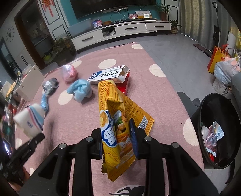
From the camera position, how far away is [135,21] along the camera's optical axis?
1.249 metres

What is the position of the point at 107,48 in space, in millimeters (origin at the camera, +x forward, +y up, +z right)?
(429, 256, -61)

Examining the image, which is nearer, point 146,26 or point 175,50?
point 175,50

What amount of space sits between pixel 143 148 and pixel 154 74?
23.4cm

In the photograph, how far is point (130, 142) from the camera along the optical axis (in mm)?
103

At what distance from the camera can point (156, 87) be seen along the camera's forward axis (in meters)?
0.227

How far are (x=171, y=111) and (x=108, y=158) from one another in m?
0.168

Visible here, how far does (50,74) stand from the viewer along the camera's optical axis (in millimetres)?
440

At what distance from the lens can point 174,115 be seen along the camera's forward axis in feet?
0.576

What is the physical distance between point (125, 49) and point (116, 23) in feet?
4.629

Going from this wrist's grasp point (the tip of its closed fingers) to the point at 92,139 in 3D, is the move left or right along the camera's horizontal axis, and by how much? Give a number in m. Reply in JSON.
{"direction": "left", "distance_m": 0.026}

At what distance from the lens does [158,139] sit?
15.5 centimetres

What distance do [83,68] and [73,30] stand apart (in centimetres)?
163.7

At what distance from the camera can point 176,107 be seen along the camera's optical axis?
18.4 cm

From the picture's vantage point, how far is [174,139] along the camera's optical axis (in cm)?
14.6

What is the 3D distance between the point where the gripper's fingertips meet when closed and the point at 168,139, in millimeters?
107

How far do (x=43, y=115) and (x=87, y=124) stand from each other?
0.392 feet

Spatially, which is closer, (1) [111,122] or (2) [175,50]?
(1) [111,122]

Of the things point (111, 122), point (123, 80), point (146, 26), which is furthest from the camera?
point (146, 26)

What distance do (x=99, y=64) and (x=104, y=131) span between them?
323 millimetres

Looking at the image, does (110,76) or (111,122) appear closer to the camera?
(111,122)

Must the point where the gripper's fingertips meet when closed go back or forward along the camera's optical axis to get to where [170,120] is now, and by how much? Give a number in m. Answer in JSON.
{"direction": "forward", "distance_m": 0.042}

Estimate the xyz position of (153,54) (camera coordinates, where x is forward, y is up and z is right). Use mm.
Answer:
(1062, 574, 450)

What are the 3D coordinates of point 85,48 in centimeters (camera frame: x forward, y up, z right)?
(158.7, 99.5, -68.7)

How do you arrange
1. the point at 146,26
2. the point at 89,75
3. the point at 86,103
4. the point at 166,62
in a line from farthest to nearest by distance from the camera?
1. the point at 146,26
2. the point at 166,62
3. the point at 89,75
4. the point at 86,103

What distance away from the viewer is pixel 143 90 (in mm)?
230

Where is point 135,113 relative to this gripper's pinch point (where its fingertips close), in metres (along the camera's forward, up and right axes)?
(0.010, 0.013, 0.023)
